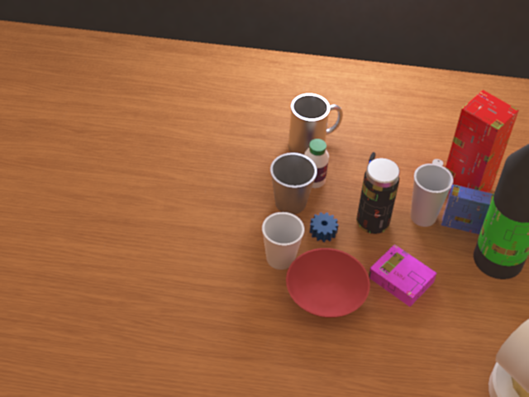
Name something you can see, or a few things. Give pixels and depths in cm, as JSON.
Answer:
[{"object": "bowl", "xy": [327, 282], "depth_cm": 156.3}]

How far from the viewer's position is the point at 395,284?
1.536 meters

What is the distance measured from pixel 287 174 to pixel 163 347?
0.398 m

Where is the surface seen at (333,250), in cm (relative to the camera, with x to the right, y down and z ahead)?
(11.8, 8.8, 156.9)

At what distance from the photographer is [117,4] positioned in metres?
2.030

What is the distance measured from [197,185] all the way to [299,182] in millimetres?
189

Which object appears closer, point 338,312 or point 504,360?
point 504,360

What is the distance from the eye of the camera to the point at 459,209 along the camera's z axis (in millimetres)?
1615

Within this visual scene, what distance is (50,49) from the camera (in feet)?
6.332

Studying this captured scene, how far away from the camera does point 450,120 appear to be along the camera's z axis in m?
1.837

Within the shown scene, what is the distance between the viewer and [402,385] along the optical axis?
56.91 inches

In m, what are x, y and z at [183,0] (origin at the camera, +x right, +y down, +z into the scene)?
(-0.175, -0.431, 1.999)

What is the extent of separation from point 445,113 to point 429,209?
12.32 inches

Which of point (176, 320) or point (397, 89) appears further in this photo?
point (397, 89)

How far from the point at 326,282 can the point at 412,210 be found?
21.8 cm

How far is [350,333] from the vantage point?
150.3cm

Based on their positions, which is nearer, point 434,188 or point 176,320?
point 176,320

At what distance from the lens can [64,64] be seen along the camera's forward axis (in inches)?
74.80
